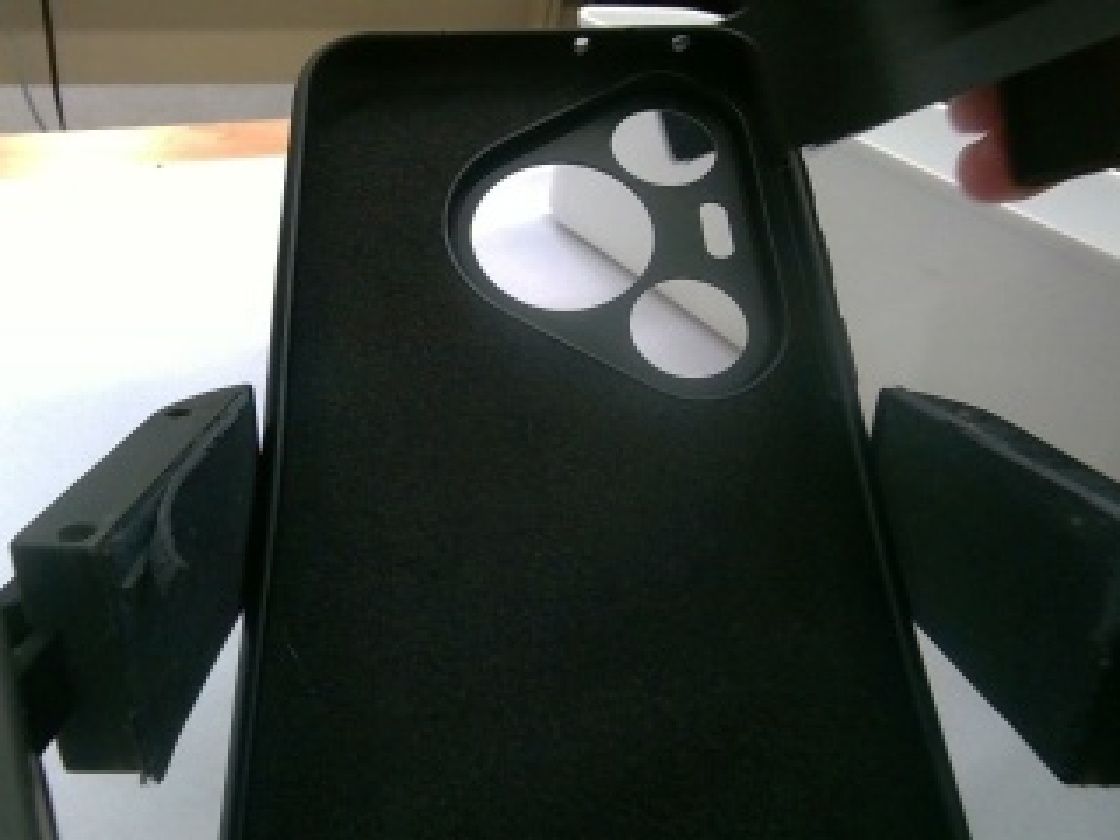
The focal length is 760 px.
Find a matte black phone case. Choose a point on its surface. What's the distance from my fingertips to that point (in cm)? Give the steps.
Where the fingertips would meet: at (551, 433), depth: about 11.2 cm
Matte black phone case: at (582, 649), depth: about 8.5 cm
Forward = object depth - fingertip depth = 8.5 - 11.2 = -2.7 cm
Right of the fingertips: about 0.1 cm
Down from the fingertips: about 2.4 cm
Total distance = sqrt(forward^2 + right^2 + down^2) = sqrt((-2.7)^2 + 0.1^2 + 2.4^2) = 3.6 cm
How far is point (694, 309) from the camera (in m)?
0.323
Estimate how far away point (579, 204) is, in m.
0.360
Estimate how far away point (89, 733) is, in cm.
6.5
